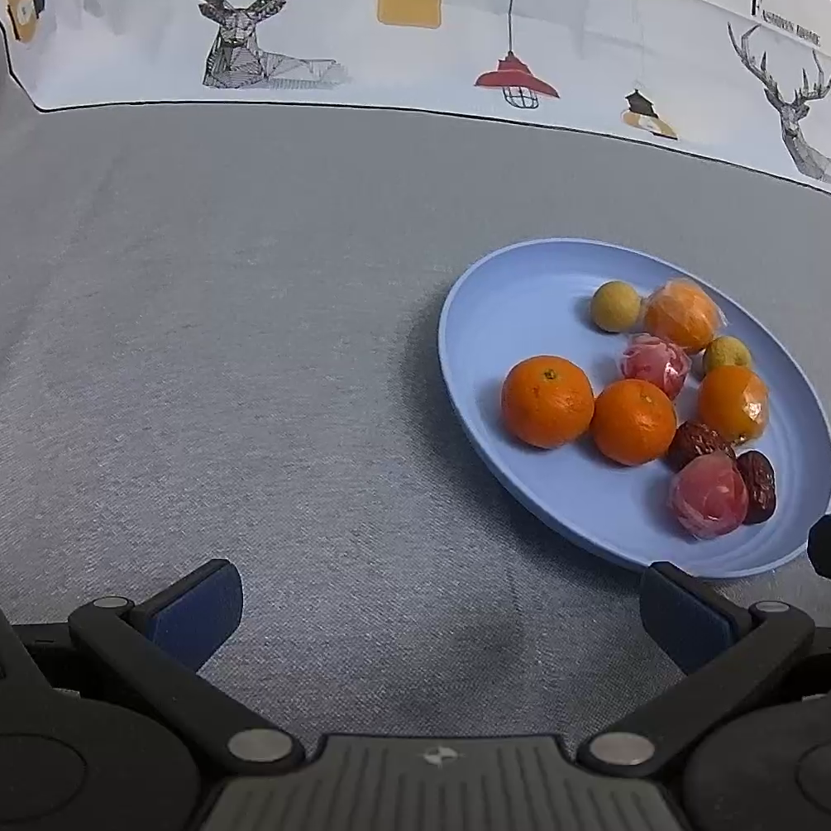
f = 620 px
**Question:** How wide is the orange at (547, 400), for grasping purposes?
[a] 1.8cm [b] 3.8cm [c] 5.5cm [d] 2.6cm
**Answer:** b

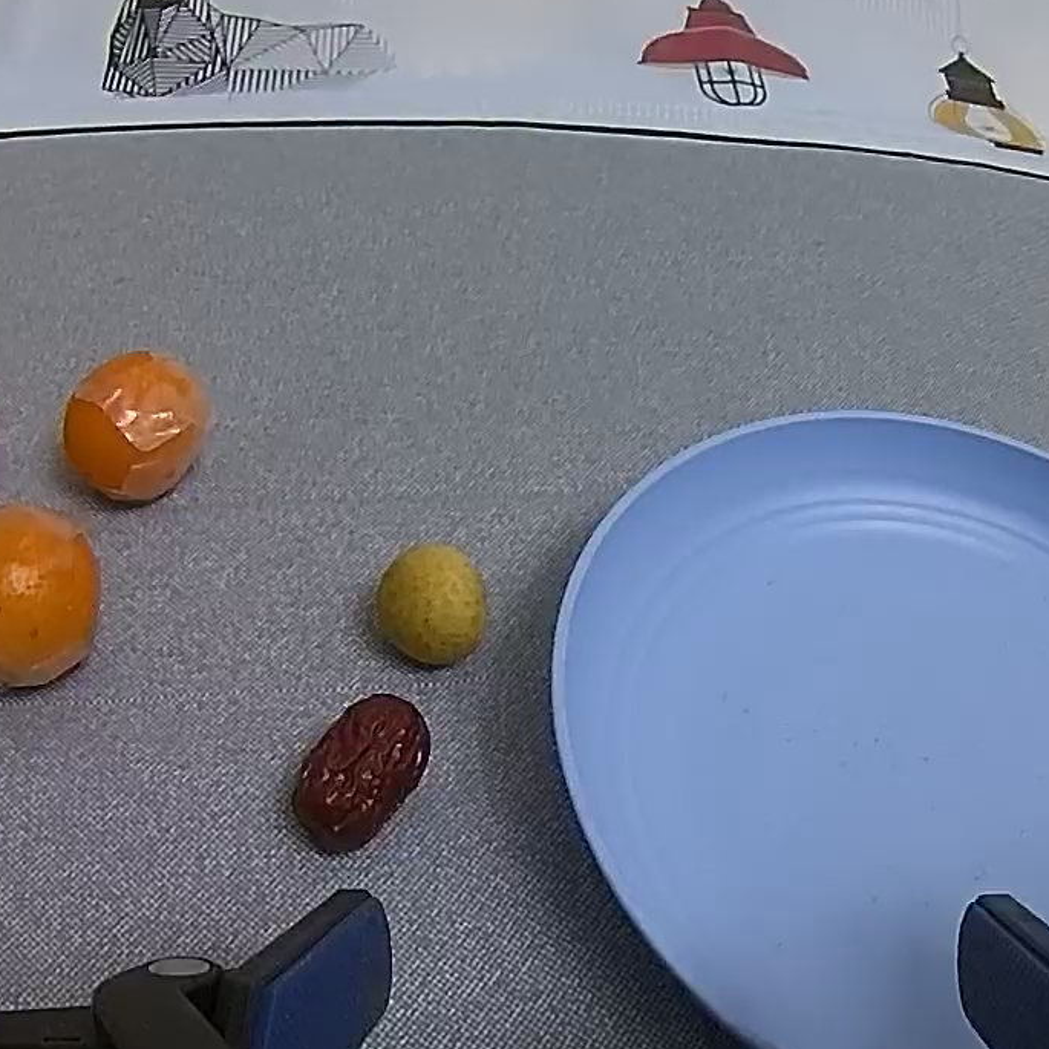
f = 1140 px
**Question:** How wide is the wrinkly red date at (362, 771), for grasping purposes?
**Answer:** 2.0cm

